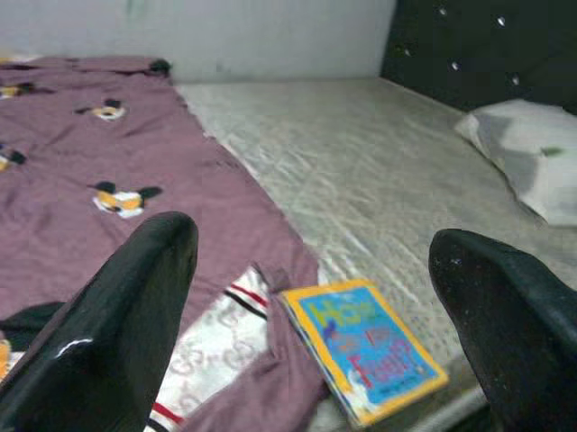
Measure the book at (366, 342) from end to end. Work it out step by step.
True span: about 18.2 cm
Edge pixels: (332, 284), (403, 407)
Apparent span = sqrt((403 - 332)^2 + (407 - 284)^2) = 142 px
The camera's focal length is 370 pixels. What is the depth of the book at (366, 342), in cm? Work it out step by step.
Depth = focal length * true span / apparent span = 370 * 18.2 / 142 = 47.4 cm
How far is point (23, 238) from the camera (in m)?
0.565
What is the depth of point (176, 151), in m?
0.860
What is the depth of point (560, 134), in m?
0.912
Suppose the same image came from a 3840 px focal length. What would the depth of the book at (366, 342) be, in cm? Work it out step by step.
Depth = focal length * true span / apparent span = 3840 * 18.2 / 142 = 492.2 cm
